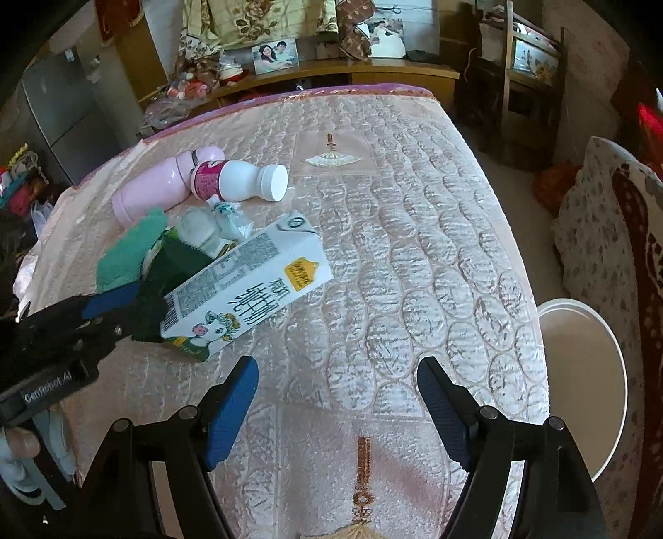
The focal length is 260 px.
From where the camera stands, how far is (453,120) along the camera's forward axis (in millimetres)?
1179

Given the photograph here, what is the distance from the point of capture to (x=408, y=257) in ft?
0.66

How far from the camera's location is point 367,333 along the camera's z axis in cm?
17.3

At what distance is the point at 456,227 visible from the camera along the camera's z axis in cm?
21.1

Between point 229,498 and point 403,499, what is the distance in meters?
0.11

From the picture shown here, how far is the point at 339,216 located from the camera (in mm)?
232

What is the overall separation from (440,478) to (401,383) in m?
0.07

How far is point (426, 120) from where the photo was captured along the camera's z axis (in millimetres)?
341

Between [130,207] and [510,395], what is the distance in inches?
17.09

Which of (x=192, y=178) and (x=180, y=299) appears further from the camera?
(x=192, y=178)

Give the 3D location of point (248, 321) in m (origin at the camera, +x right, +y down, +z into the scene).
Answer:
(-0.059, 0.018, 0.168)

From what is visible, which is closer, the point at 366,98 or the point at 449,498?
the point at 449,498

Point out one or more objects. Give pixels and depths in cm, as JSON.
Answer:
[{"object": "milk carton", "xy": [249, 290], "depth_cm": 15.2}, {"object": "quilted bed", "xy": [414, 257], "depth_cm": 20.0}]

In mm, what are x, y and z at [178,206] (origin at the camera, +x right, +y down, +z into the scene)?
(-210, -120, 285)

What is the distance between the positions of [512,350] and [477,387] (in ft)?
0.14

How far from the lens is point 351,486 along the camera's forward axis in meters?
0.12

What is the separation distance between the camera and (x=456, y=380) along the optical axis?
0.15m

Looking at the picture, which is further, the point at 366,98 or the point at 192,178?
the point at 366,98
